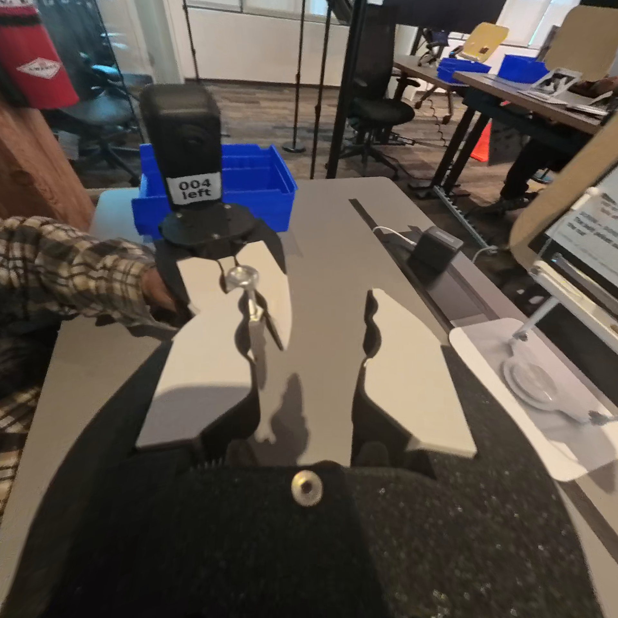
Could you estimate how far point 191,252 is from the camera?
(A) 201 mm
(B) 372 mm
(A) 201 mm
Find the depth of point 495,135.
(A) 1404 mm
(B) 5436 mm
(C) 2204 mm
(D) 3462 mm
(C) 2204 mm
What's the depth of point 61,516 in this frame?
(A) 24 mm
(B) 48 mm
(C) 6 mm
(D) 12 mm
(B) 48 mm
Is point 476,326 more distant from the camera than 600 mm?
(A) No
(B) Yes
(A) No
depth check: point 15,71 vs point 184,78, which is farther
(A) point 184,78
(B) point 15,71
(A) point 184,78
